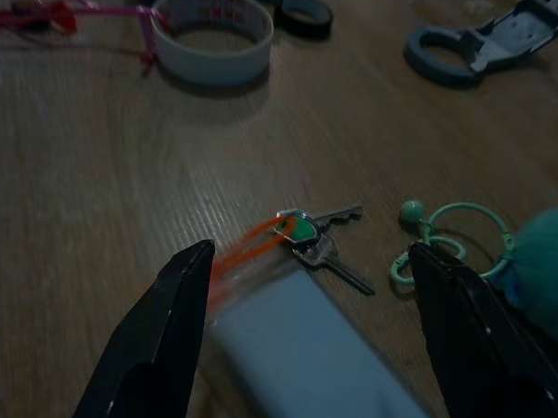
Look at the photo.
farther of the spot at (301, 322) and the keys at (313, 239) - The keys at (313, 239)
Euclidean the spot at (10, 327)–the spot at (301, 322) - 122 mm
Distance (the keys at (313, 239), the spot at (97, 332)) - 106 mm
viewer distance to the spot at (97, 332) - 154 mm
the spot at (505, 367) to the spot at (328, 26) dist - 294 mm
